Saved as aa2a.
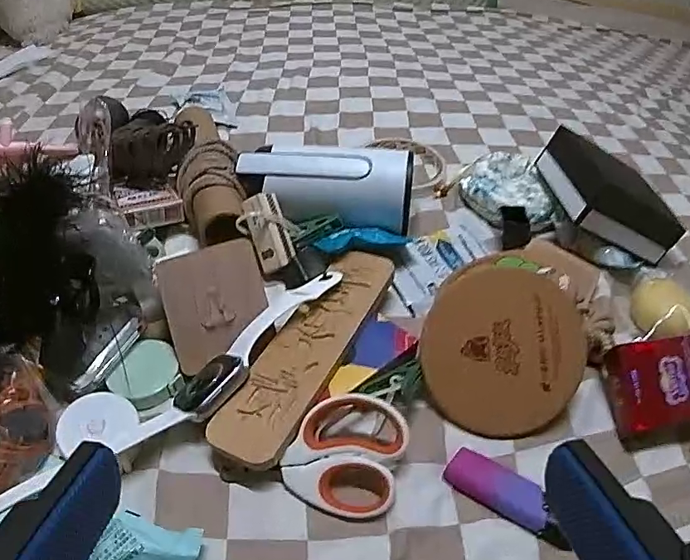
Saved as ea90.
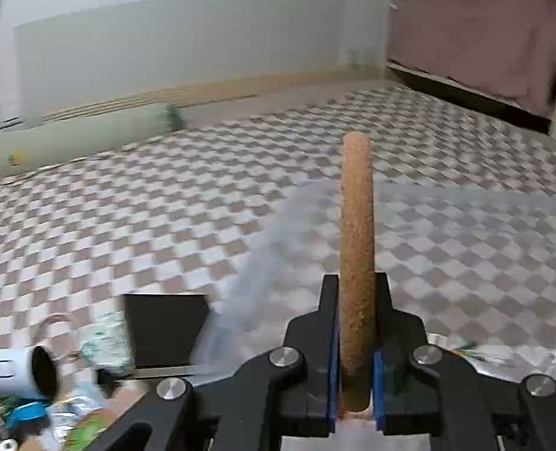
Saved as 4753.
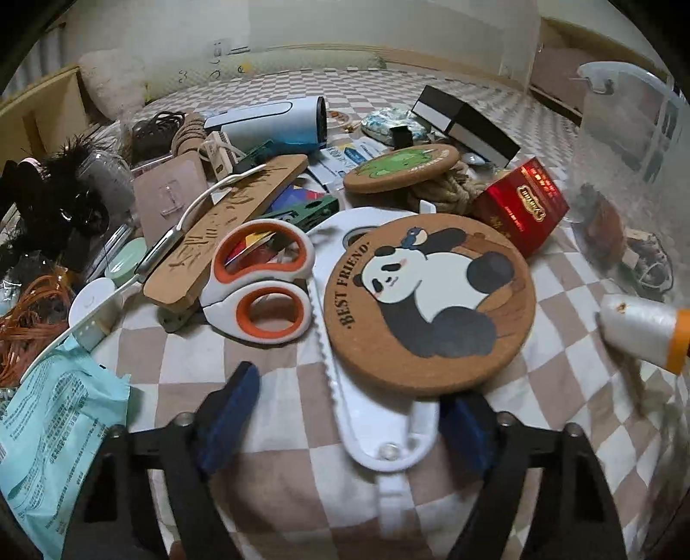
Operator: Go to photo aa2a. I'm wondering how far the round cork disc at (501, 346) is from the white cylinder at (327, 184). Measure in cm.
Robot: 17.8
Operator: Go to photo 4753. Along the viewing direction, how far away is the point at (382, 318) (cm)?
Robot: 10.3
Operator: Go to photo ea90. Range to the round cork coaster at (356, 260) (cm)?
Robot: 8.7
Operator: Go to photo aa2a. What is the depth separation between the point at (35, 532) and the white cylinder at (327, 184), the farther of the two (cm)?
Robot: 30.2
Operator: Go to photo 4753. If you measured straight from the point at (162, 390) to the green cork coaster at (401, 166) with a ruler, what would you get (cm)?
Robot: 20.8
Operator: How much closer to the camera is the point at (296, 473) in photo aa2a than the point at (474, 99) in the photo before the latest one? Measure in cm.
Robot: 96.8
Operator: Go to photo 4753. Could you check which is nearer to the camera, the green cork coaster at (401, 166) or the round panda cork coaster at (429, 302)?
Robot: round panda cork coaster
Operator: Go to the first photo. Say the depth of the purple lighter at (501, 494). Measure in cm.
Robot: 23.3
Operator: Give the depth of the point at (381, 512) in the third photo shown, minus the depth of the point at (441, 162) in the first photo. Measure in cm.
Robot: -39.0
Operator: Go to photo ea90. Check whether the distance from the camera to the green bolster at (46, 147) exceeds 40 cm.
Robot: Yep.
